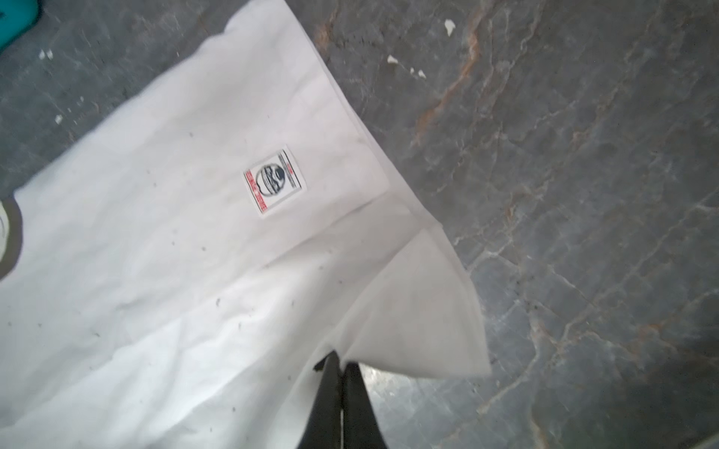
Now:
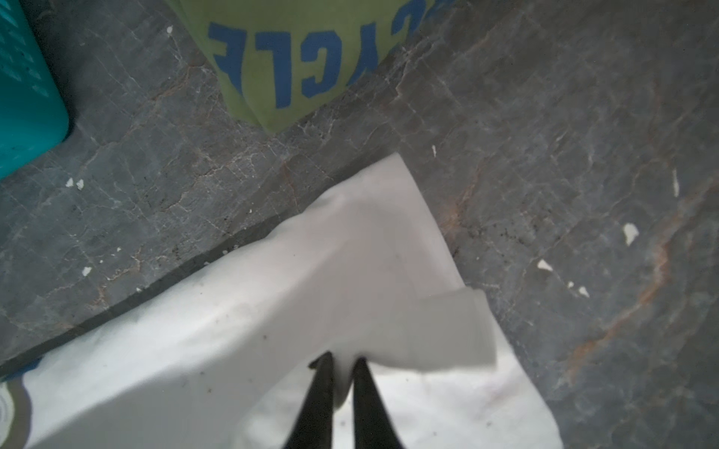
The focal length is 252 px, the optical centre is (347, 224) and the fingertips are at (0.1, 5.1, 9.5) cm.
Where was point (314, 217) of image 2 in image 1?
[220, 41]
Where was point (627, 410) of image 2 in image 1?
[461, 155]
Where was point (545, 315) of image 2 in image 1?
[396, 96]
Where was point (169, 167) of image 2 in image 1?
[115, 32]
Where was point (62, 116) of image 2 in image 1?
[32, 3]
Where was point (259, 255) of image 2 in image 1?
[184, 71]
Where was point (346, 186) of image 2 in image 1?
[242, 16]
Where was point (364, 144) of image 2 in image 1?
out of view
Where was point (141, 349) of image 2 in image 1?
[100, 155]
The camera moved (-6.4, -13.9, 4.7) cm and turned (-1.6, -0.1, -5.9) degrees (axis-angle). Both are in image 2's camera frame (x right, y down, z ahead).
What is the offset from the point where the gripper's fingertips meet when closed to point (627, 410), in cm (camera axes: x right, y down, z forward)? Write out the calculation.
In image 1: (461, 155)
Lens distortion: small
Corrected for the turn = (461, 155) rotated by (1.6, 0.1, 5.9) degrees = (469, 160)
Shift in y = 160 - 410 = -250 px
Pixels from centre = 160 - 224 = -64 px
Depth = (focal length · move down - pixels from centre · move ahead) / shift = (252 · (-13.9) - (-64) · 4.7) / (-250) = (-3502.8 - (-300.8)) / (-250) = -3202 / (-250) = 12.8 cm
Right of the camera ≈ 14.2 cm
Down from the camera ≈ 8.8 cm
Offset = (right, down, depth) - fingertips = (14.2, 8.8, 12.8) - (0.1, 5.1, 9.5) = (14.1, 3.7, 3.3) cm
Would the fingertips close on that exact spot? no
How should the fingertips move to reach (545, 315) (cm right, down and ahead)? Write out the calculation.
In image 1: (396, 96)
Lens distortion: small
Corrected for the turn = (396, 96) rotated by (1.6, 0.1, 5.9) degrees = (411, 93)
Shift in y = 93 - 315 = -222 px
Pixels from centre = 93 - 224 = -131 px
Depth = (focal length · move down - pixels from centre · move ahead) / shift = (252 · (-13.9) - (-131) · 4.7) / (-222) = (-3502.8 - (-615.7)) / (-222) = -2887.1 / (-222) = 13.0 cm
Right of the camera ≈ 10.2 cm
Down from the camera ≈ 4.4 cm
Offset = (right, down, depth) - fingertips = (10.2, 4.4, 13.0) - (0.1, 5.1, 9.5) = (10.1, -0.7, 3.5) cm
Would the fingertips close on that exact spot? no
